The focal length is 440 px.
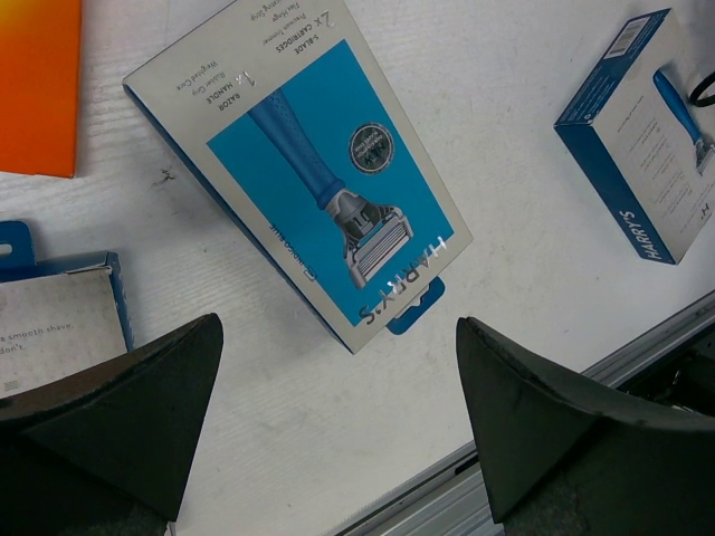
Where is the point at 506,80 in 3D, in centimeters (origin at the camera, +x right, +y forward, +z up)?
(11.0, 31.5, 13.9)

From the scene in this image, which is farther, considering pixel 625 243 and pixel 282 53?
pixel 625 243

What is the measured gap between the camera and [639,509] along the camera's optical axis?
58 millimetres

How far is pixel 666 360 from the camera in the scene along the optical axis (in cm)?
48.8

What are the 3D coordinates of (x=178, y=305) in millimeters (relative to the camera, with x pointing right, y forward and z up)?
(-103, 254, -19)

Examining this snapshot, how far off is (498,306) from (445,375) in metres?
0.073

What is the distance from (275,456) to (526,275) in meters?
0.247

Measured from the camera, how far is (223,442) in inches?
11.33

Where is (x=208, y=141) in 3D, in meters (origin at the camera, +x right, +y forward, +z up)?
(-0.070, 0.208, 0.063)

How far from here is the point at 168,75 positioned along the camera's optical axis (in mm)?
194

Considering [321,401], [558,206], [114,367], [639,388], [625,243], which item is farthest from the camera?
[639,388]

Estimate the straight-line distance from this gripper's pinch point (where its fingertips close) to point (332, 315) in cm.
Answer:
11.0

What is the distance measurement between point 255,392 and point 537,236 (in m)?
0.257

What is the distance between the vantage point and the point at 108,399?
8.1 centimetres

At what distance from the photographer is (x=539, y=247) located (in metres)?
0.370

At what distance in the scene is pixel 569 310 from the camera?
1.336ft

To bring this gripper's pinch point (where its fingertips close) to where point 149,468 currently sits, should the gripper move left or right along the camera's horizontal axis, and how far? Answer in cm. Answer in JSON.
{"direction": "left", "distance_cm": 4.1}

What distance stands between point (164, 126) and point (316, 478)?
0.262m

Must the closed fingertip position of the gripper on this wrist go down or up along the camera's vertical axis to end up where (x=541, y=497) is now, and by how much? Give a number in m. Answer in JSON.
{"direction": "down", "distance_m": 0.026}

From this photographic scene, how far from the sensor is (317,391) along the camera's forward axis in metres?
0.310

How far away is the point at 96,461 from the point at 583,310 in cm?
43.1

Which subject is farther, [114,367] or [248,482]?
[248,482]

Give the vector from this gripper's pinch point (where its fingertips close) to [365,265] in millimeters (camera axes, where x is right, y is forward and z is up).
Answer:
(11, 113, 22)

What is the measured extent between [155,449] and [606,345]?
461 millimetres

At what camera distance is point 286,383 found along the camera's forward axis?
0.297 m

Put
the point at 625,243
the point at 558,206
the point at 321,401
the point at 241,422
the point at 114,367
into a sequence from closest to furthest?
the point at 114,367 → the point at 241,422 → the point at 321,401 → the point at 558,206 → the point at 625,243

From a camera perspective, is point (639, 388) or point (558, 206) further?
point (639, 388)
